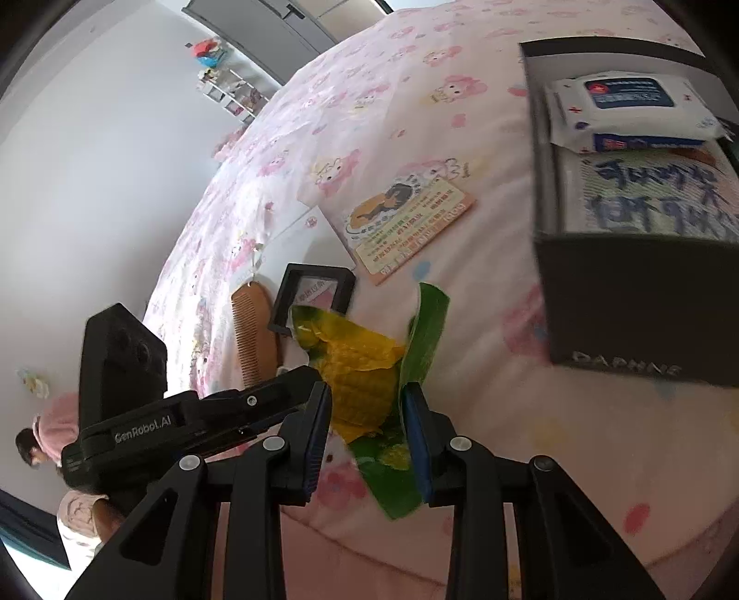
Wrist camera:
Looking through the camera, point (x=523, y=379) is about 14.4 centimeters away.
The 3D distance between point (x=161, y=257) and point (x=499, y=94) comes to 237.8 centimeters.
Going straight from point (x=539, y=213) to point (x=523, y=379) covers 10.5 centimeters.
